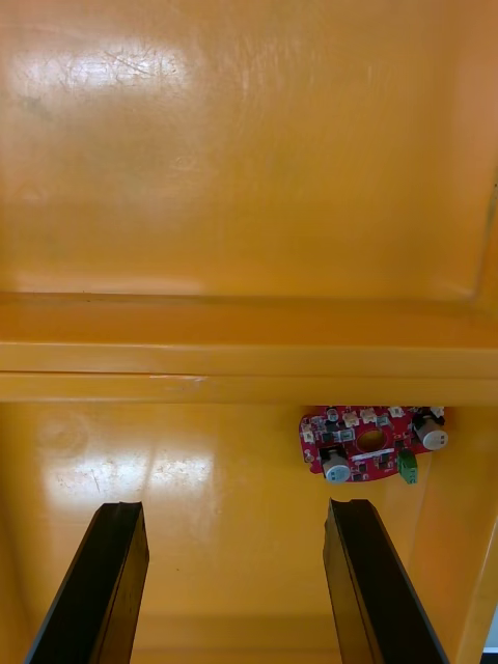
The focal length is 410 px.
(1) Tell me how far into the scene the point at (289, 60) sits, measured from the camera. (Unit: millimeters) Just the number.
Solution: 203
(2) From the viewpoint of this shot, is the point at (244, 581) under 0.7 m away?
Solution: yes
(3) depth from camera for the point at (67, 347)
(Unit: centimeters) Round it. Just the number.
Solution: 18
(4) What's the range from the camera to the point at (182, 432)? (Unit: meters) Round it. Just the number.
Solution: 0.27
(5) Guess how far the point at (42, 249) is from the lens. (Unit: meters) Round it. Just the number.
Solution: 0.23
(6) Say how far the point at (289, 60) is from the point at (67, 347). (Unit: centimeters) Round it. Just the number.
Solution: 18
